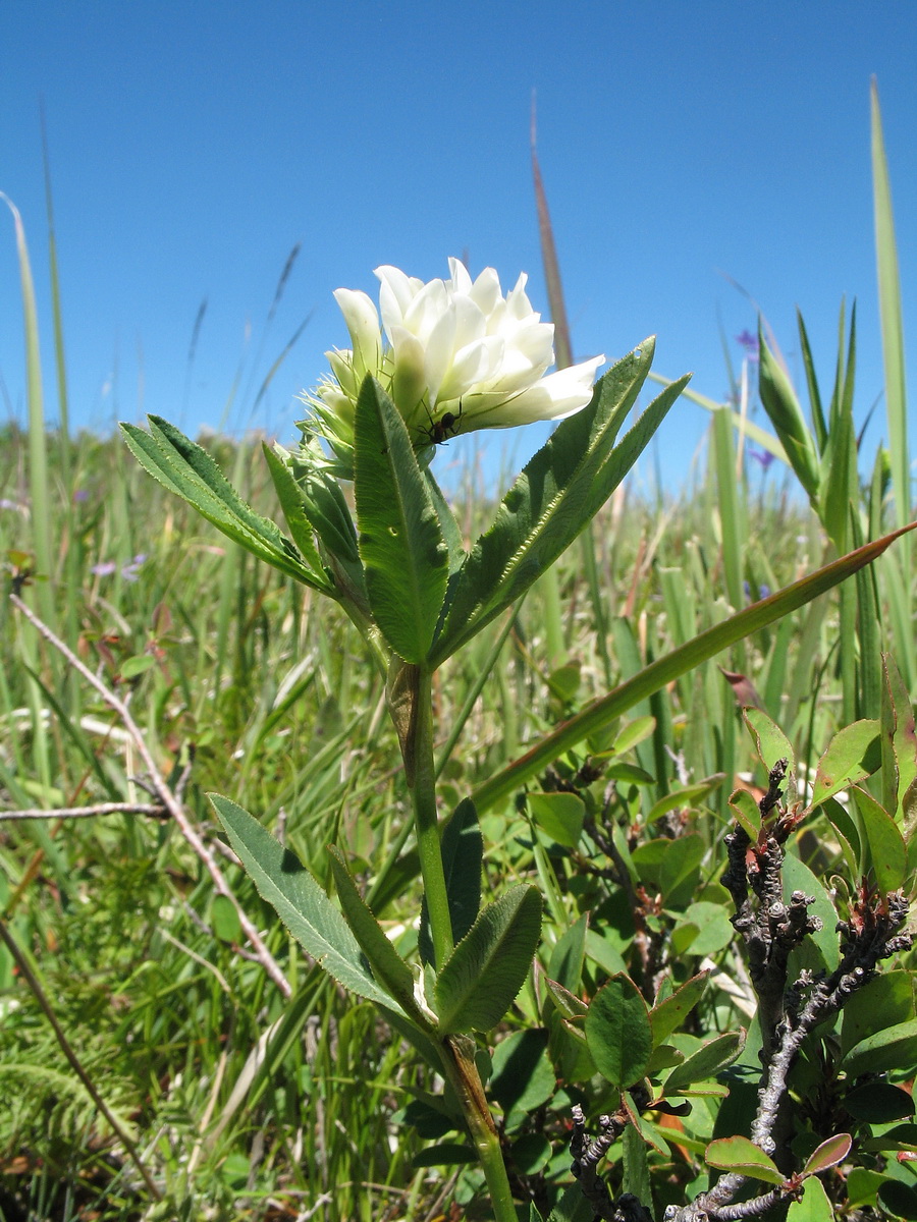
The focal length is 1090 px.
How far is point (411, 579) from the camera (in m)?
0.12
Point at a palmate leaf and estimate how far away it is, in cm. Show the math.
Pixel: (552, 500)
Edges: (430, 661), (653, 341)
Size in pixels = √((653 − 430)² + (661 − 341)²) = 390 px
Real size ≈ 4.5 cm
Distance = focal length × real size ÷ size in pixels = 1090 × 4.5 ÷ 390 = 12.6 cm
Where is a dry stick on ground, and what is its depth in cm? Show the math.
Pixel: (160, 792)
Edges: (17, 594), (288, 994)
Size in pixels = √((288 − 17)² + (994 − 594)²) = 483 px
Real size ≈ 10.8 cm
Distance = focal length × real size ÷ size in pixels = 1090 × 10.8 ÷ 483 = 24.4 cm
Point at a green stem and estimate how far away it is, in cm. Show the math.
Pixel: (428, 821)
Edges: (418, 667), (440, 967)
Size in pixels = √((440 − 418)² + (967 − 667)²) = 301 px
Real size ≈ 3.5 cm
Distance = focal length × real size ÷ size in pixels = 1090 × 3.5 ÷ 301 = 12.7 cm
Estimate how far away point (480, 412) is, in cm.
14.2
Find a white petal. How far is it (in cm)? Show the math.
Pixel: (361, 330)
Edges: (351, 288), (372, 373)
Size in pixels = √((372 − 351)² + (373 − 288)²) = 88 px
Real size ≈ 1.1 cm
Distance = focal length × real size ÷ size in pixels = 1090 × 1.1 ÷ 88 = 13.6 cm
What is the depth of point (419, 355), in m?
0.13
